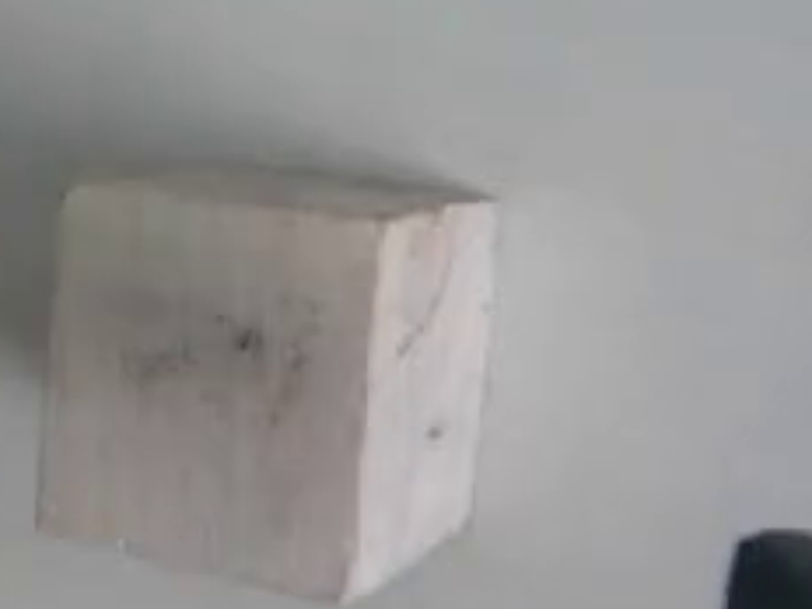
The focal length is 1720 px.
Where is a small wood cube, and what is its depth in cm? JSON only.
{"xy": [267, 383], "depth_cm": 18.0}
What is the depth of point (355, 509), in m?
0.176
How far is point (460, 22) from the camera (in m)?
0.211
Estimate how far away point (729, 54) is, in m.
0.197
